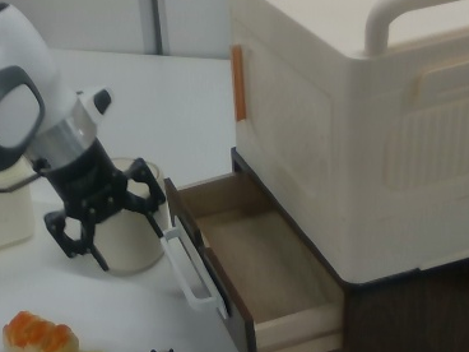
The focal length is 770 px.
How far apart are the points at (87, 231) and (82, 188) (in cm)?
7.3
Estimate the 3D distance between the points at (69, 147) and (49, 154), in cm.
2.3
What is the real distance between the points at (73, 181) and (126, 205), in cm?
8.6
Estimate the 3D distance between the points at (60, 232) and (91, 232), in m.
0.037
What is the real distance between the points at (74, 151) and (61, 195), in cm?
7.0
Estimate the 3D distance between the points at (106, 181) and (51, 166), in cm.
7.0
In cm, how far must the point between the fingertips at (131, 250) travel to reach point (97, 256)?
4.9
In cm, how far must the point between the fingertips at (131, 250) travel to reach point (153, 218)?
5.4
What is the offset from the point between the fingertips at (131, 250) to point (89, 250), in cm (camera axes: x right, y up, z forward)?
-5.1, 0.1, -3.4
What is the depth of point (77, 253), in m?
0.940
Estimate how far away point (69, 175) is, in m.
0.857
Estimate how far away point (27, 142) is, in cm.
76.5
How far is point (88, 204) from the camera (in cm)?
91.1
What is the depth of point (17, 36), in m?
0.766
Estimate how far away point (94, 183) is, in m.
0.870
